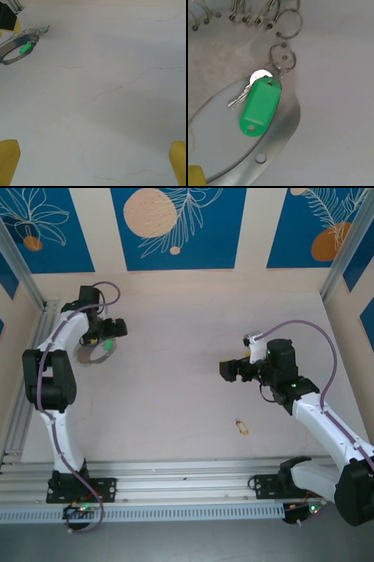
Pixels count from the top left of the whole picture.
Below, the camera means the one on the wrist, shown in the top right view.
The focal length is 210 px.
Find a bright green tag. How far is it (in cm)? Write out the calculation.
Location: (260, 107)
Endpoints: (249, 136), (271, 77)
Size in pixels = √((271 − 249)² + (136 − 77)²) = 63 px
True size ≈ 5.0 cm
Depth = focal length × true size ÷ size in pixels = 210 × 5.0 ÷ 63 = 16.7 cm
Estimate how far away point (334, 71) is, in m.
0.17
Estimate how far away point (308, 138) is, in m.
0.17
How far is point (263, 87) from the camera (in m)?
0.16
